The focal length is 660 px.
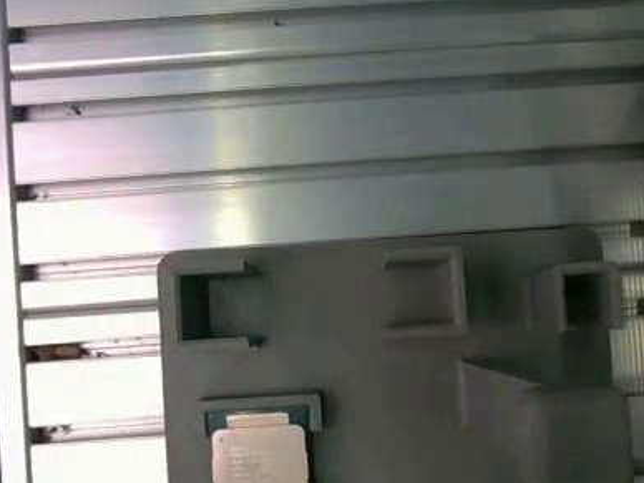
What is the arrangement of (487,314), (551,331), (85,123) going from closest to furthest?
(551,331) → (487,314) → (85,123)

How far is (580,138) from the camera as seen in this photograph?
1.081ft

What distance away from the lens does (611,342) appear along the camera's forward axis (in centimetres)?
31.8

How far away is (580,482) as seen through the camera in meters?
0.17

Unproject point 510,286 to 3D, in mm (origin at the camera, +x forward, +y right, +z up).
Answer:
(316, 92, -22)

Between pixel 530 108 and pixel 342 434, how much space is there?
18.7cm

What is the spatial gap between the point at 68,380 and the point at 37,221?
8.0 centimetres

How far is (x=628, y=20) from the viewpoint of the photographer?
1.100 ft

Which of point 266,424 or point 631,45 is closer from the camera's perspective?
point 266,424

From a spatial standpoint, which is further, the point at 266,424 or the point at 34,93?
the point at 34,93

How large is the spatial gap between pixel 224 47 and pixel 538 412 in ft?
0.80

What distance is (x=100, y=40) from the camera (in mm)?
340

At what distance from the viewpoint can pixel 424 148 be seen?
33.0 centimetres

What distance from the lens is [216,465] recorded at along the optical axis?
295mm

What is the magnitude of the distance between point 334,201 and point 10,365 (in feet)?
0.58

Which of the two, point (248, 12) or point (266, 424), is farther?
point (248, 12)

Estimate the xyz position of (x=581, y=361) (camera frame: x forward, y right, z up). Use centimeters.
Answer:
(31.3, 12.8, -5.9)

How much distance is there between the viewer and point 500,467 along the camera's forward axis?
1.007ft

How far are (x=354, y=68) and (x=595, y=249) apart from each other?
0.493ft

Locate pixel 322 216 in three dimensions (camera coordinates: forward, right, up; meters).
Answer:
(0.327, 0.001, 0.012)

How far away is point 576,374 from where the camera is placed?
0.31 meters

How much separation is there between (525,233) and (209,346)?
0.16m

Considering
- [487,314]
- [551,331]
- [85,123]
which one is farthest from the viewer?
[85,123]
